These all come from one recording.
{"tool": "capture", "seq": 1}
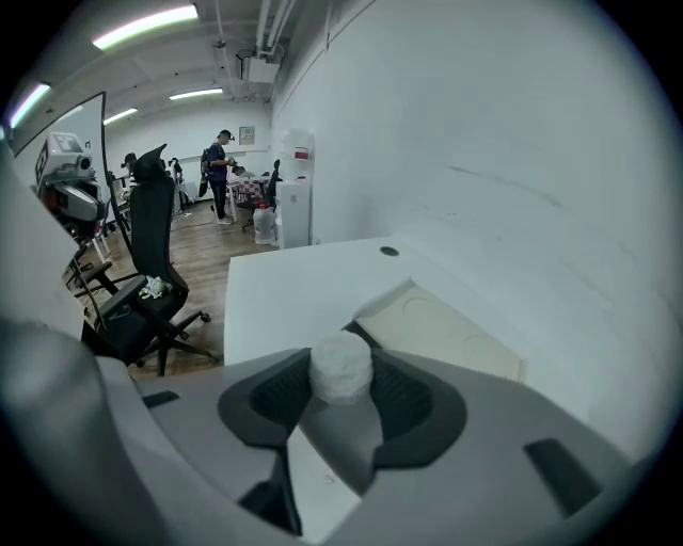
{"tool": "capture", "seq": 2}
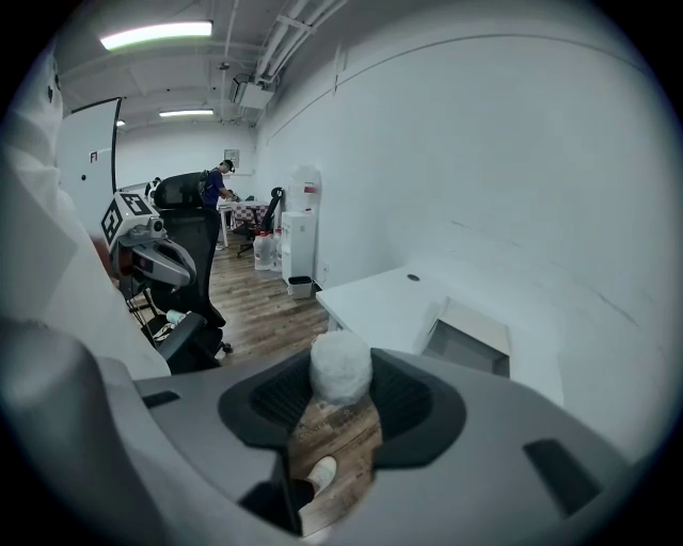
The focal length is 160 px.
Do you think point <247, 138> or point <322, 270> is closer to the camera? Point <322, 270>, I think.
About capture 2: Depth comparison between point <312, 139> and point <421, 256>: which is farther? Farther: point <312, 139>
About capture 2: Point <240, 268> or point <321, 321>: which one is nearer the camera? Looks like point <321, 321>.
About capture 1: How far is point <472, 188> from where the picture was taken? About 33.7 cm from the camera.
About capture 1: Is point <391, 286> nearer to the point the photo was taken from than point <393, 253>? Yep.
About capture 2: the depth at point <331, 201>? Maybe 134.0 cm.
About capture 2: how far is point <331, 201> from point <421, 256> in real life Around 91.4 cm.
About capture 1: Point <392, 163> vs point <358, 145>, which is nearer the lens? Point <392, 163> is in front.
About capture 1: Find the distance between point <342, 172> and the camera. Roughly 88.0 cm from the viewpoint.
